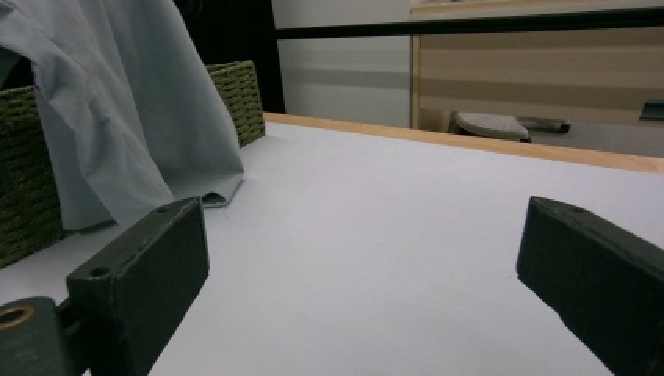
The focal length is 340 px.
What is the depth separation between the hanging cloth near (133, 110) and the basket near (235, 94), the farther of the two? No need to be exact.
18 centimetres

Camera-to-bare white table near (376, 251) range? No need to be exact.
29 centimetres

How do the surface at (606, 284) and the surface at (544, 146) compare, which is closer to the camera?
the surface at (606, 284)

Less than 18 centimetres from the camera: is that where the surface at (80, 119) is?
no

